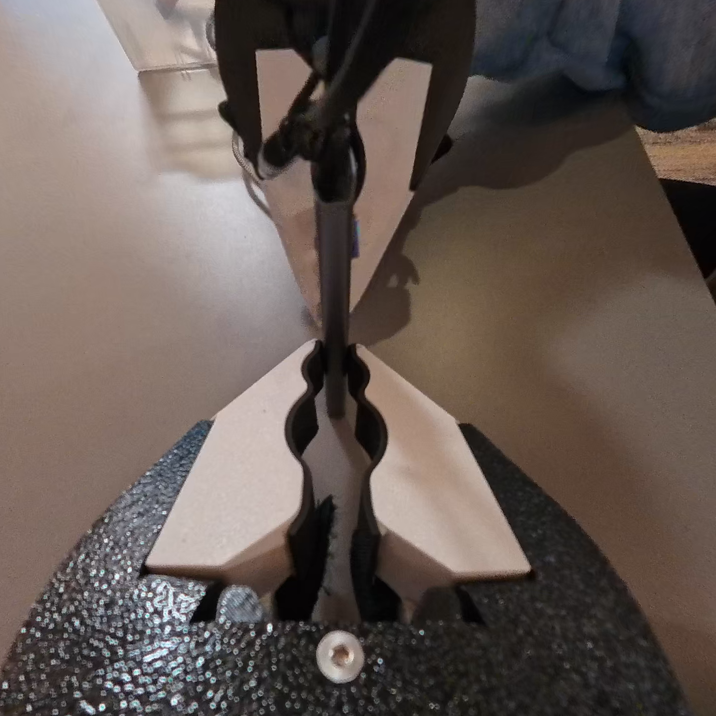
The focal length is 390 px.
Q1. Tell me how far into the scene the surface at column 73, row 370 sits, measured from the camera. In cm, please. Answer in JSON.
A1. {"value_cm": 18.3}

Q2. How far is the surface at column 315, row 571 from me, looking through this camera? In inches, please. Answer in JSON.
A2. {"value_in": 5.3}

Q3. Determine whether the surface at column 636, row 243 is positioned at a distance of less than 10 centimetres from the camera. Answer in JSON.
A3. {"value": false}

